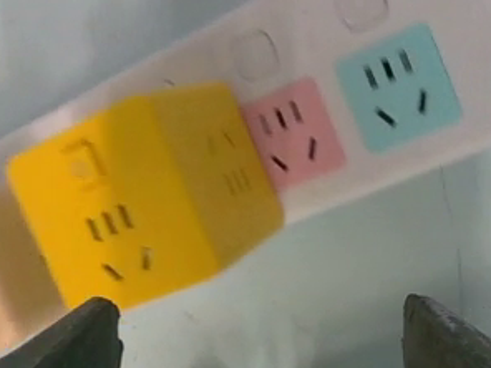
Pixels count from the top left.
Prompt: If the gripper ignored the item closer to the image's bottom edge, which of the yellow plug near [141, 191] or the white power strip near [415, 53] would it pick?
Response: the white power strip

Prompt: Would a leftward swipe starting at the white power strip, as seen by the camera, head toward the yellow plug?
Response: yes

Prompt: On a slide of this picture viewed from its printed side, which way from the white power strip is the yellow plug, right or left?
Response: left

